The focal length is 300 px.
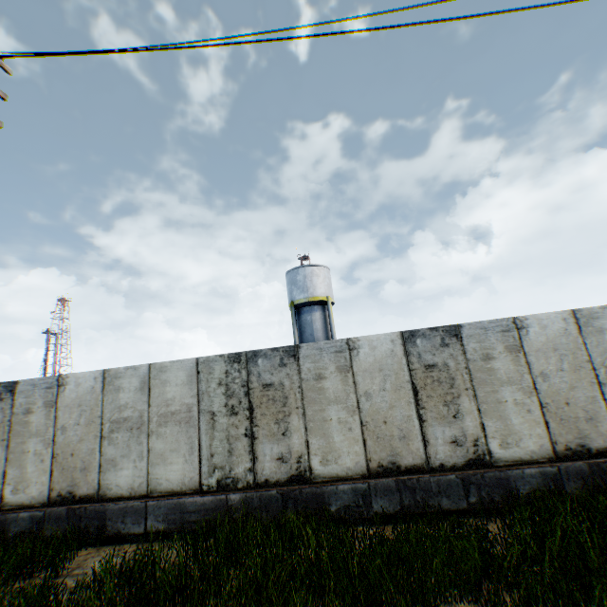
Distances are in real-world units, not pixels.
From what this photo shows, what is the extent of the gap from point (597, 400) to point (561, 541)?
10.6ft

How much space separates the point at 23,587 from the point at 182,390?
3930mm

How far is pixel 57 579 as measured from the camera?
18.0ft

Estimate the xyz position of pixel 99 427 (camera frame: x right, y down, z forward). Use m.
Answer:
(-4.90, 2.97, 7.27)

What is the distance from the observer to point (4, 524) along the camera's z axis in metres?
6.95

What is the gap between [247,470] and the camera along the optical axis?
21.8 ft

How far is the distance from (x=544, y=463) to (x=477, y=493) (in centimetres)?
147

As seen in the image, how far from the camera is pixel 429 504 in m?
6.07

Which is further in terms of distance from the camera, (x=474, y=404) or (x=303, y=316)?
(x=303, y=316)

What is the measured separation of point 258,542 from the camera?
5215mm

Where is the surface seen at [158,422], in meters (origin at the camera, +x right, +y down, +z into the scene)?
(-3.40, 2.80, 7.13)

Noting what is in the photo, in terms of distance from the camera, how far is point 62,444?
23.9 feet

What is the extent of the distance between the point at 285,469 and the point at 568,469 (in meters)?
5.62

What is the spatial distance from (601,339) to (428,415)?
4019mm

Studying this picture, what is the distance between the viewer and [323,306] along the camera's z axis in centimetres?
2606

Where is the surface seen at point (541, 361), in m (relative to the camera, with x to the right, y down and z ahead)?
(5.07, 1.24, 6.48)

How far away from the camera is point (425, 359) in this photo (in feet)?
22.2

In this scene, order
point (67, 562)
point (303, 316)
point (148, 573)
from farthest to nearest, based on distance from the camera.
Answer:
point (303, 316), point (67, 562), point (148, 573)

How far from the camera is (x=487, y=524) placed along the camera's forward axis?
17.0ft

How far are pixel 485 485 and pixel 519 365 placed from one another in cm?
254

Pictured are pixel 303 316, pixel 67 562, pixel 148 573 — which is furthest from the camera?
pixel 303 316

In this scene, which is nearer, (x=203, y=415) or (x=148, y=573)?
(x=148, y=573)
